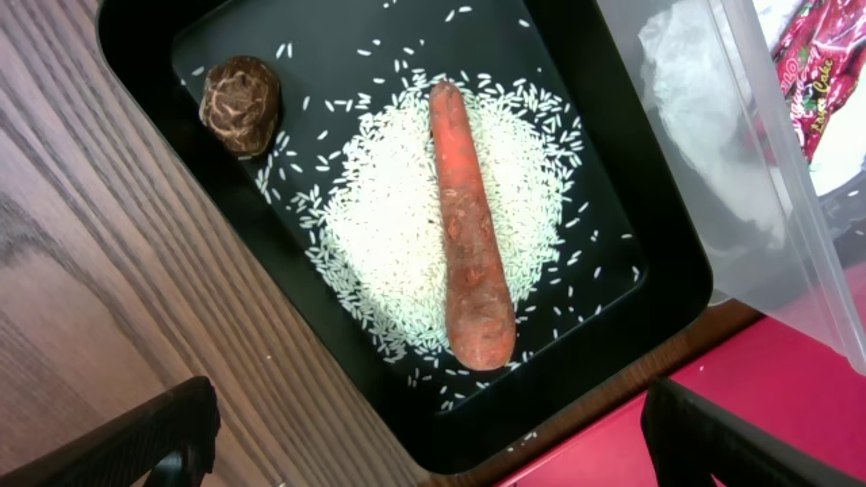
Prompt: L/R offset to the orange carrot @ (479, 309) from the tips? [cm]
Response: Should be 2.3 centimetres to the right.

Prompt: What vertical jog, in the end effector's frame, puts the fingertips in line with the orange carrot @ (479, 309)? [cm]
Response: It's 5.2 centimetres down.

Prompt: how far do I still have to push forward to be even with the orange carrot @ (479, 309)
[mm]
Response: I'd say 111 millimetres.

